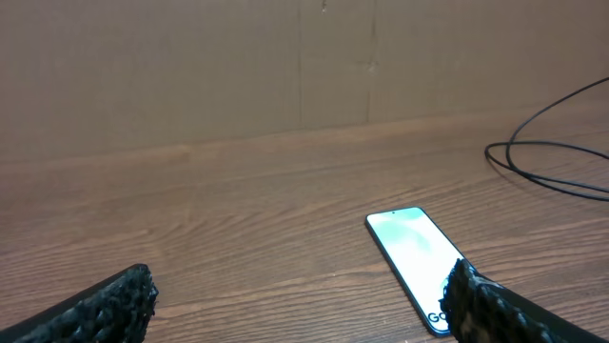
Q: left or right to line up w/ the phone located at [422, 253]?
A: Hmm, right.
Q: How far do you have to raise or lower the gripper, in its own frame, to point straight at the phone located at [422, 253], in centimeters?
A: The gripper should go 14.4 cm down.
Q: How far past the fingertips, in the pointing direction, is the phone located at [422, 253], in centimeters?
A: It's 17.9 cm.
